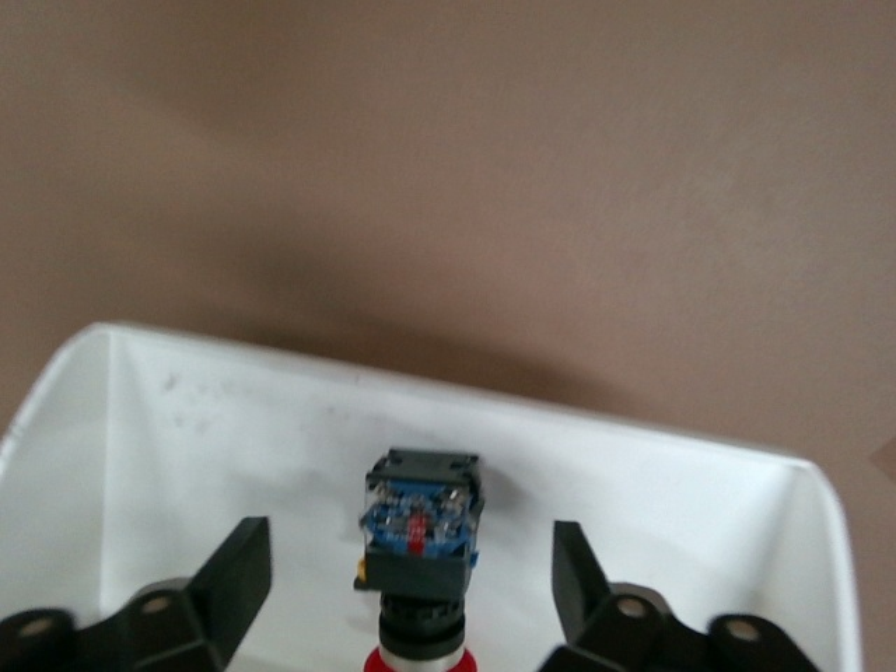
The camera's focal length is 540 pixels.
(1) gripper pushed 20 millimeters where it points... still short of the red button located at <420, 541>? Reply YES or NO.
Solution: NO.
